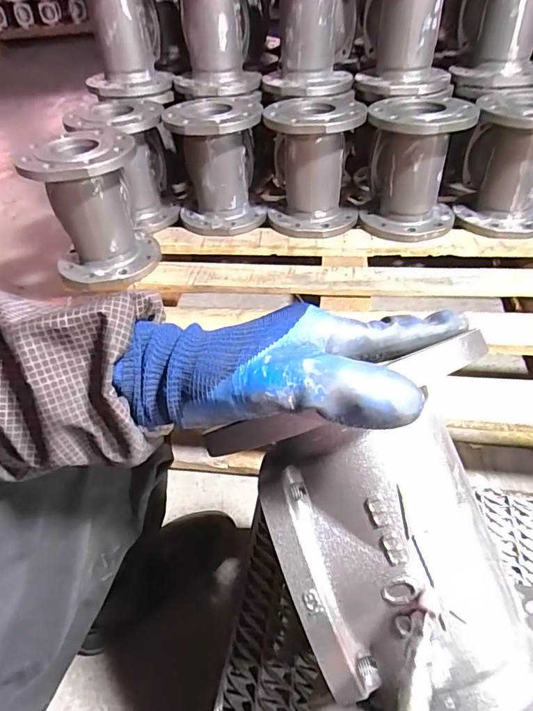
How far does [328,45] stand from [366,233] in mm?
381

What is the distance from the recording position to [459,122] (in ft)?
2.49

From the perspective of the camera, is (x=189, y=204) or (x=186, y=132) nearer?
(x=186, y=132)

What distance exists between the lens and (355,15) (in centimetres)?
92.4

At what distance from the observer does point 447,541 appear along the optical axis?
0.840 feet

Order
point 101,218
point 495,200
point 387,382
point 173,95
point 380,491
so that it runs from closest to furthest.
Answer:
point 387,382 → point 380,491 → point 101,218 → point 495,200 → point 173,95

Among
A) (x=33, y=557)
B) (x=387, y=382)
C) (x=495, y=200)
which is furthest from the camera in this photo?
(x=495, y=200)

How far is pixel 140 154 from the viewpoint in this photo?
898 millimetres

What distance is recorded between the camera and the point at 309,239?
92.5 centimetres

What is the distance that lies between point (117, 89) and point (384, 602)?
3.417ft

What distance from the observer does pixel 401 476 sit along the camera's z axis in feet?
0.85

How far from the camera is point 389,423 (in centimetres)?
20.4

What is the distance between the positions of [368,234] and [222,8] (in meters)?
0.50

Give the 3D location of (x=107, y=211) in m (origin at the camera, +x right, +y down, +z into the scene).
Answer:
(-0.278, -0.252, 0.795)

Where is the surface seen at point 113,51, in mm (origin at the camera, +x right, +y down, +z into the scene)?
(-310, -614, 920)

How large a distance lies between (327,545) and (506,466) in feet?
1.77

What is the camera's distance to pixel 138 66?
972 millimetres

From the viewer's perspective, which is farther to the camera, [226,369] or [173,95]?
[173,95]

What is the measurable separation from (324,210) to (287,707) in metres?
0.81

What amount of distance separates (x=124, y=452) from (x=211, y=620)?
0.46m

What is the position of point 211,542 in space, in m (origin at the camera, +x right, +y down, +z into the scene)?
(-0.076, 0.256, 0.622)

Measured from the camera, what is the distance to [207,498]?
70.9 cm

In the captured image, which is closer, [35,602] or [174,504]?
[35,602]
